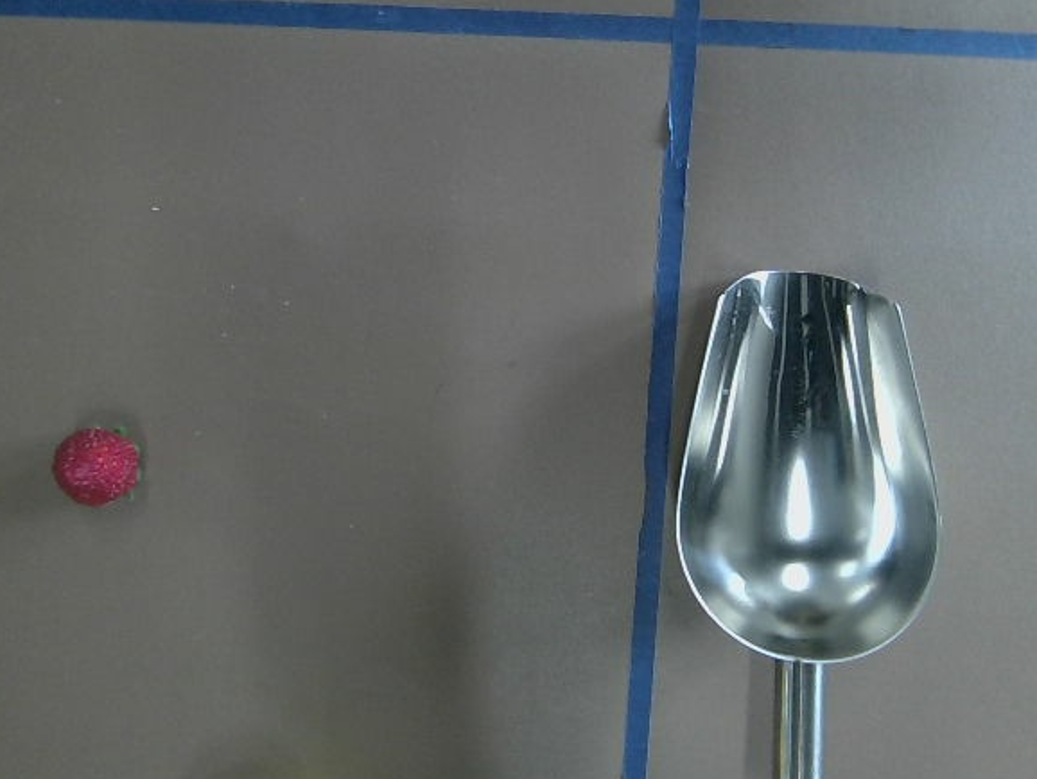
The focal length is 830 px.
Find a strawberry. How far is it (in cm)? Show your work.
Location: (97, 460)
Edge pixels: (95, 428), (95, 505)
Size in the image = 505 - 428 = 77 px
Physical size ~ 3.1 cm
Depth = focal length * physical size / size in the image = 830 * 3.1 / 77 = 33.4 cm
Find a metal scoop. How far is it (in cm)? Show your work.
Location: (806, 499)
Edge pixels: (677, 530), (937, 544)
Size in the image = sqrt((937 - 677)**2 + (544 - 530)**2) = 260 px
Physical size ~ 9.5 cm
Depth = focal length * physical size / size in the image = 830 * 9.5 / 260 = 30.3 cm
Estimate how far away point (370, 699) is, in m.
0.357
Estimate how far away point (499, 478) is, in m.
0.348
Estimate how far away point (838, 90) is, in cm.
33.0
